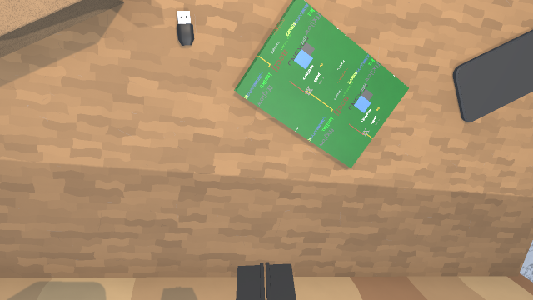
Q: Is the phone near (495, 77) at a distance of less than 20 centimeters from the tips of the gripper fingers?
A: no
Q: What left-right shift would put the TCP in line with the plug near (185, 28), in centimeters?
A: left 7.1 centimeters
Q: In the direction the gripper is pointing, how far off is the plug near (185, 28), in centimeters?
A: approx. 25.3 centimeters
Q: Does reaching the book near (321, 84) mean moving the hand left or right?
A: right
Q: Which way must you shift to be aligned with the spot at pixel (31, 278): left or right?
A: left
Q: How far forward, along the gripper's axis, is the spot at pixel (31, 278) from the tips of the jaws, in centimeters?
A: approx. 18.8 centimeters
